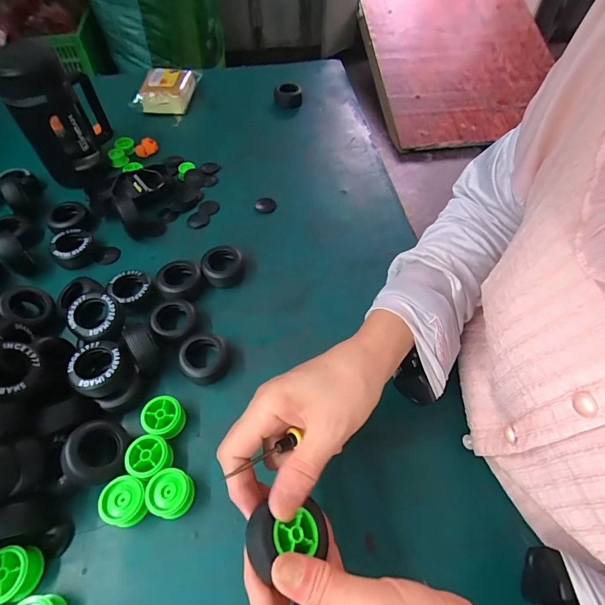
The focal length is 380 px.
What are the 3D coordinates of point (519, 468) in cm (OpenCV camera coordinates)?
(15.0, 11.4, 26.0)

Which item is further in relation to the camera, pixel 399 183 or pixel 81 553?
pixel 399 183

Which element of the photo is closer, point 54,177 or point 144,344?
point 144,344

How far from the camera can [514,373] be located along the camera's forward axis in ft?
0.80

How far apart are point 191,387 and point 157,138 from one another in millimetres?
415

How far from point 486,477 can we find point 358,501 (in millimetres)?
112

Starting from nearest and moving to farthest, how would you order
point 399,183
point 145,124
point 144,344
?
point 144,344, point 145,124, point 399,183

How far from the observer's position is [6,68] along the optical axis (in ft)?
1.30

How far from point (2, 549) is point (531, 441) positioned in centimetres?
37.3

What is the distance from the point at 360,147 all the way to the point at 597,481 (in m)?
0.51

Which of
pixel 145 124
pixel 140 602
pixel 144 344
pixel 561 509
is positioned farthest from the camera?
pixel 145 124

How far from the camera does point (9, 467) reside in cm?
27.6

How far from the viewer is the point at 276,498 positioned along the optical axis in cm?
22.2

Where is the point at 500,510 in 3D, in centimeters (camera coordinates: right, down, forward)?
(16.1, 17.0, 30.8)

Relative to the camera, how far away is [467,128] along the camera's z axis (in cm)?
161.0

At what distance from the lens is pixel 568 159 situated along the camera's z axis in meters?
0.21

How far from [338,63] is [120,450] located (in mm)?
750

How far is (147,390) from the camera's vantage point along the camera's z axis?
1.194ft

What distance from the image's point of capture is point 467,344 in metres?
0.36

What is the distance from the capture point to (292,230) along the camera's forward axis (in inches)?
19.56

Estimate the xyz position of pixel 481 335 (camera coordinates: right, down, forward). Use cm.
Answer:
(16.8, 3.1, 35.4)

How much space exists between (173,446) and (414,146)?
5.192 feet

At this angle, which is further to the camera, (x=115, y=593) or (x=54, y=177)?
(x=54, y=177)
